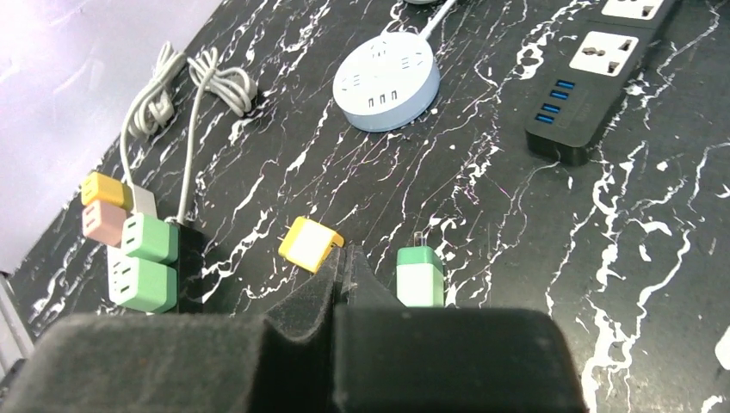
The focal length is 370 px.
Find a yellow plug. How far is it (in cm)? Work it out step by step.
Pixel: (310, 240)
Endpoints: (299, 266), (322, 225)
Size in pixels = √((322 - 299)² + (266 - 225)²) = 47 px
Physical size ≈ 4.0 cm
Depth = focal length · physical size / size in pixels = 370 · 4.0 / 47 = 31.5 cm
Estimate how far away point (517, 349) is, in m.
0.032
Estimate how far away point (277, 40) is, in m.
0.534
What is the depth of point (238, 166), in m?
0.451
